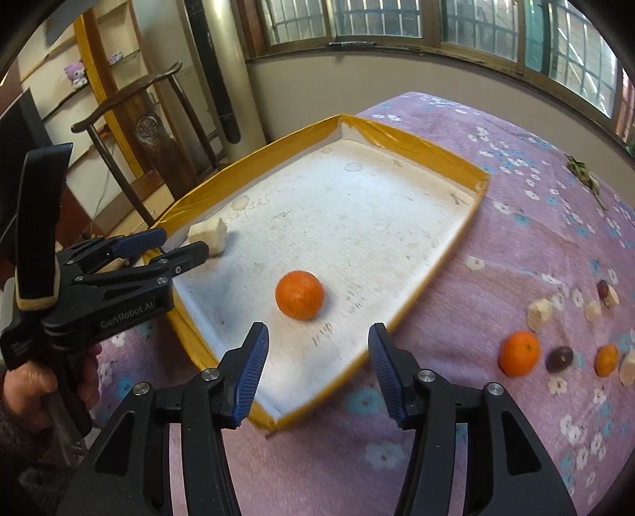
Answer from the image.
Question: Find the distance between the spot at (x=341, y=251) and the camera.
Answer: The spot at (x=341, y=251) sits about 21.2 cm away.

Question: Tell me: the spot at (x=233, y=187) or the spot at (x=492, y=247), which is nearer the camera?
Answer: The spot at (x=492, y=247) is closest.

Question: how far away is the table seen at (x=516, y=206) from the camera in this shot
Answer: Depth: 22.4 cm.

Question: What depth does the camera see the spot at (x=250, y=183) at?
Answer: The depth is 27.4 cm.

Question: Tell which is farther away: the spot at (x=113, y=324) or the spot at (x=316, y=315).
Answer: The spot at (x=316, y=315), I'd say.

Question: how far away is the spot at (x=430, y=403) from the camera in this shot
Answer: 6.1 cm.

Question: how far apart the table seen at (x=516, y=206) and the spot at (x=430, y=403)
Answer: It's about 29.5 cm.

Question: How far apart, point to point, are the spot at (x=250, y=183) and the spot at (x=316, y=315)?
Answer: Close to 18.3 cm.

